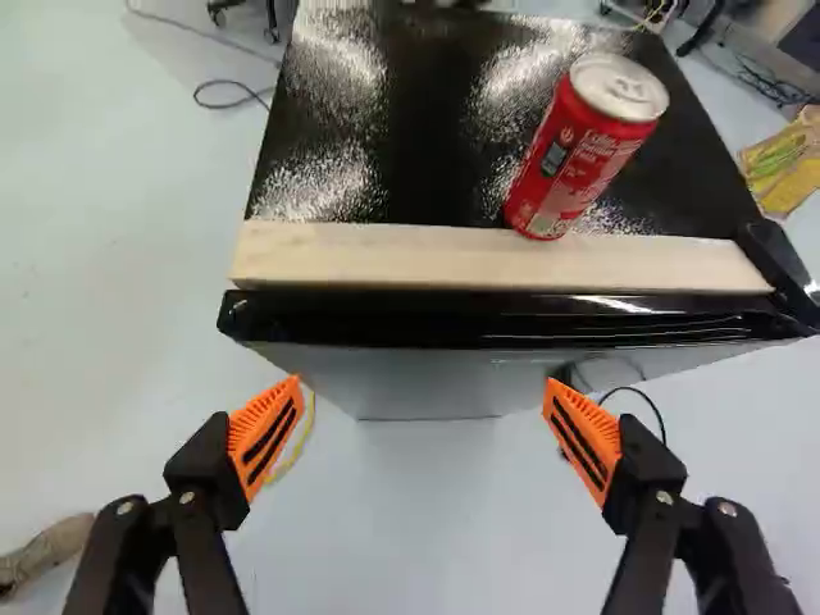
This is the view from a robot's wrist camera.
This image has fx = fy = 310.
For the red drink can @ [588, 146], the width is 2.1 inches.
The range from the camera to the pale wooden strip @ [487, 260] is 9.2 inches.
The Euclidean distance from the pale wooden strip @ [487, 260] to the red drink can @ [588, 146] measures 3.7 inches.
